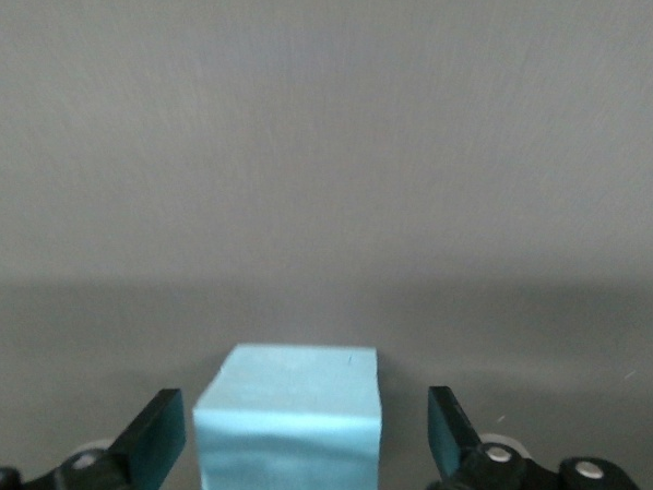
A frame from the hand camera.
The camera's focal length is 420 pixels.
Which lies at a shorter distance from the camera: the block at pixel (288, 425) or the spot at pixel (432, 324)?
the block at pixel (288, 425)
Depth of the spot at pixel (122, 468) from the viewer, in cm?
11.0 cm
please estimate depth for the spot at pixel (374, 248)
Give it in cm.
17.1 cm
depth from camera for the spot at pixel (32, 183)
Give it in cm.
17.5 cm
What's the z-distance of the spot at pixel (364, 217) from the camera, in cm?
17.0 cm
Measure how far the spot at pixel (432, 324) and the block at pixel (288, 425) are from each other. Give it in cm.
7.3 cm
